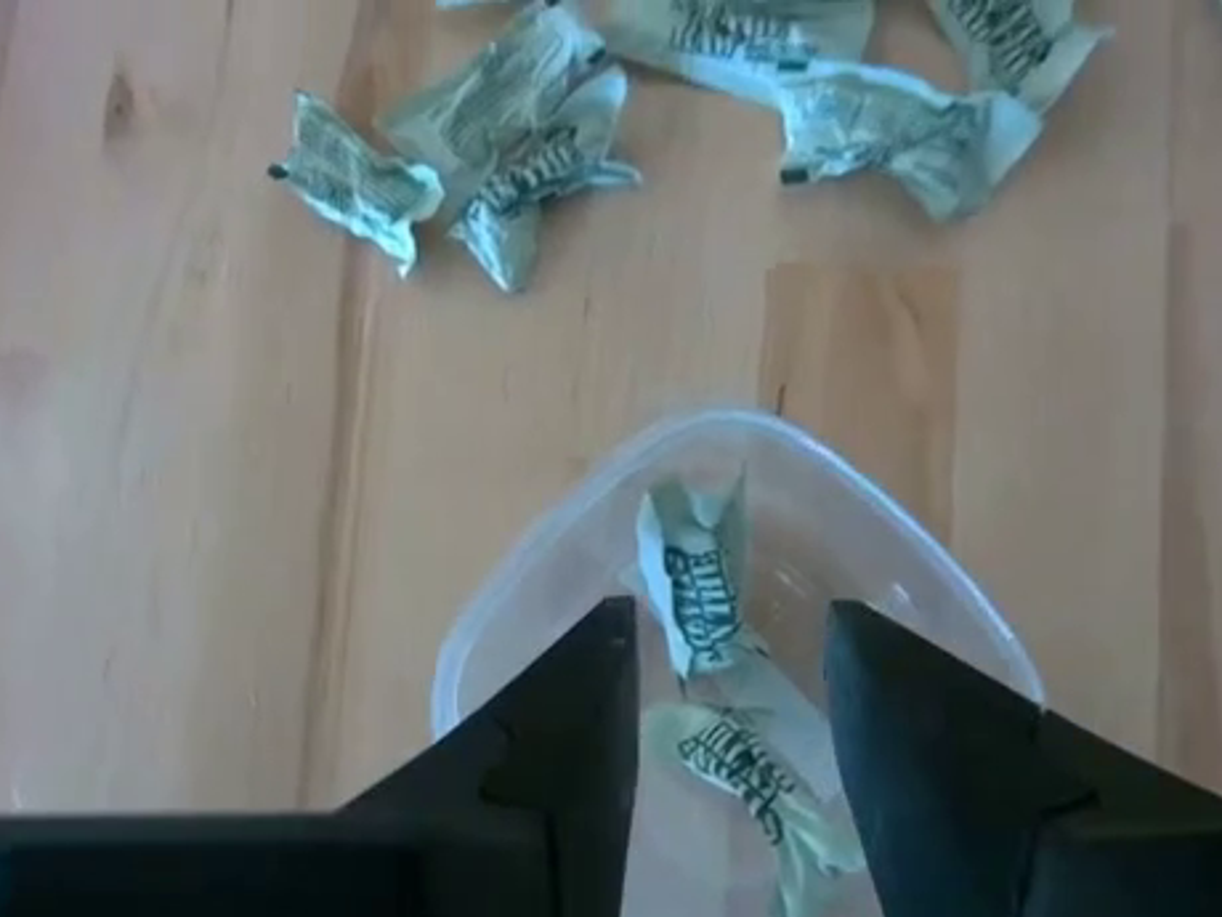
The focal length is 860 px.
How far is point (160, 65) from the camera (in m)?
0.222
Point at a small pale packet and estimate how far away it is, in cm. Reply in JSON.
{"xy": [697, 734], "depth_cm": 18.3}
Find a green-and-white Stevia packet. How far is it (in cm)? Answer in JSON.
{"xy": [870, 118], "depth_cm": 18.5}
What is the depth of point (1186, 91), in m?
0.189
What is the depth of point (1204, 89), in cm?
18.9
